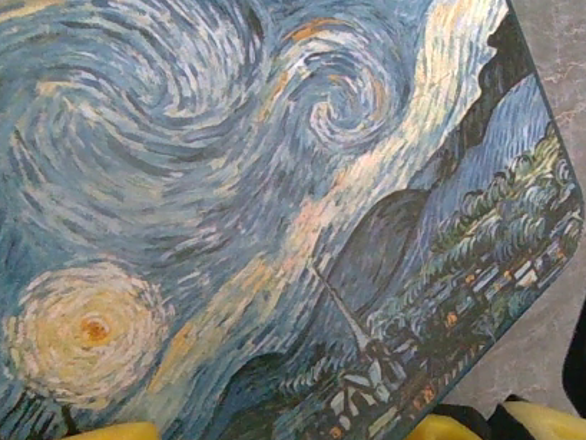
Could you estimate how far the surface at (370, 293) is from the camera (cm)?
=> 11.3 centimetres.
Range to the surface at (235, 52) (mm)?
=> 97 millimetres.
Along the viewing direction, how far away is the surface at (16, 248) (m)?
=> 0.084 metres.
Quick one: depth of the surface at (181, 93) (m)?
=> 0.093 metres.
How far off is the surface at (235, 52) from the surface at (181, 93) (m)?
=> 0.012 metres.
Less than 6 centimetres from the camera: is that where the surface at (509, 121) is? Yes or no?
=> No.
